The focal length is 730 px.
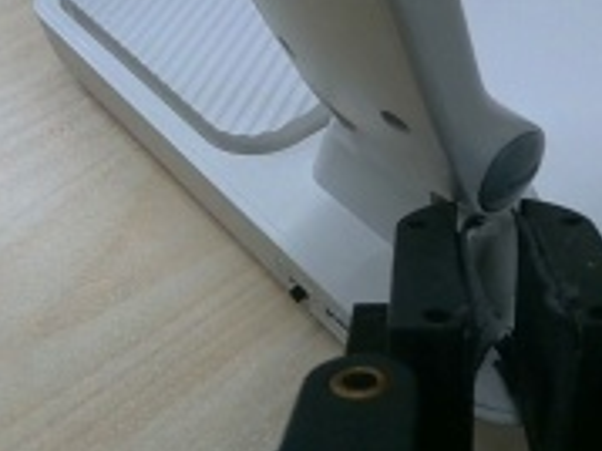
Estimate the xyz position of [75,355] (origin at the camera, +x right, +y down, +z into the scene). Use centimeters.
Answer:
(-4.1, 2.4, 14.5)

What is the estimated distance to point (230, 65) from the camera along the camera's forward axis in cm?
15.8

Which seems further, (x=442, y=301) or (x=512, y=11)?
(x=512, y=11)

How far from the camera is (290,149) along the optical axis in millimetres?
145

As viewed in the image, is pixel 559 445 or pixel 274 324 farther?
pixel 274 324

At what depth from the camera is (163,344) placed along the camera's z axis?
14.3 cm

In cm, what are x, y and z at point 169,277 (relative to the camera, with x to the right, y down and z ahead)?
(-2.5, 1.0, 15.3)

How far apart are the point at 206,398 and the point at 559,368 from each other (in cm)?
7.4

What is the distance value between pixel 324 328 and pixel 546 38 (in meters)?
0.083

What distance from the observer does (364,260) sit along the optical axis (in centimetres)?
11.2

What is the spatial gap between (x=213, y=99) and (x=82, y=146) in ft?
0.156

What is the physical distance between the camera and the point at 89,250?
0.162 meters

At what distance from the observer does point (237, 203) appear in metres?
0.139

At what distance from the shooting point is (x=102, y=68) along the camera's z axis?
0.562 ft

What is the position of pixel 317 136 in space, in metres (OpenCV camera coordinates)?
(0.004, -0.018, 0.146)

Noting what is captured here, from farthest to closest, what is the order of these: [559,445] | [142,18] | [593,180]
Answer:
[142,18]
[593,180]
[559,445]

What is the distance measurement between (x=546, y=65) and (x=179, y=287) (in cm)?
9.0

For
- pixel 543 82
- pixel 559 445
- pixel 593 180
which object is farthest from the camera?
pixel 543 82

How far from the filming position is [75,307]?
0.153 m

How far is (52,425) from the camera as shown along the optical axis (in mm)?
136

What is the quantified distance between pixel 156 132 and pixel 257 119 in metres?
0.026

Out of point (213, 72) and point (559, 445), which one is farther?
point (213, 72)

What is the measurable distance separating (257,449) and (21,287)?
0.209 ft
